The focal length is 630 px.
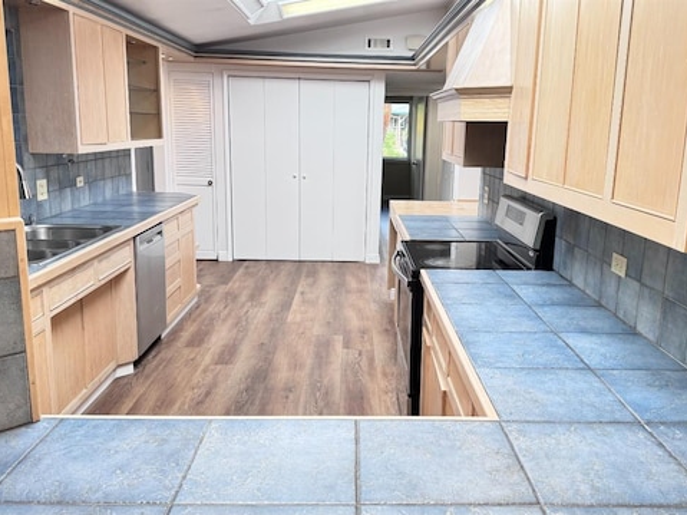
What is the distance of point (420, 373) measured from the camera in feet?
9.62

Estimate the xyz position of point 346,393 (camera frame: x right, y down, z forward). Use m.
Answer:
(0.02, 0.78, 3.60)

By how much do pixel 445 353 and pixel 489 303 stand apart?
275 millimetres

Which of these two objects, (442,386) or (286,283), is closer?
(442,386)

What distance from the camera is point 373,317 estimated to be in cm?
504

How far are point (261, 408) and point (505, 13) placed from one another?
2.29 meters

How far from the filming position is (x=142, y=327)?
396 cm

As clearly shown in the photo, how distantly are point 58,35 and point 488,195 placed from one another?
276 centimetres

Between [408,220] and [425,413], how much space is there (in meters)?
1.83

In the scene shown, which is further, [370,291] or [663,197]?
[370,291]

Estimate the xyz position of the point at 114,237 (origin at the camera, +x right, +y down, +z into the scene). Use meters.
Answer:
(-1.23, -0.11, 3.44)

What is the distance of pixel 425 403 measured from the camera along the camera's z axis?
270 cm

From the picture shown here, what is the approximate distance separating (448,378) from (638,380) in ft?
2.13

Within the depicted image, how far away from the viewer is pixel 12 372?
4.42ft

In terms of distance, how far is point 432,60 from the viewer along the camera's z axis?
233 inches

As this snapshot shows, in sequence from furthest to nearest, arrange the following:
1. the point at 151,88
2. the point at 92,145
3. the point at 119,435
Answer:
the point at 151,88 → the point at 92,145 → the point at 119,435

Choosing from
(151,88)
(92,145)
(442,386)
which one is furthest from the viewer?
(151,88)

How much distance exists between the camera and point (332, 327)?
15.7 feet

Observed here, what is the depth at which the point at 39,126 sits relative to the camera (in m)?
3.65

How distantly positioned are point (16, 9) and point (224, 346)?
7.69 ft

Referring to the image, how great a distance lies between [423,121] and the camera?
10843 mm

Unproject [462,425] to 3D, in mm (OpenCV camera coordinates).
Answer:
(261, 367, 1363)

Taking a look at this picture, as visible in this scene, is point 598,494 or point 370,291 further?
point 370,291
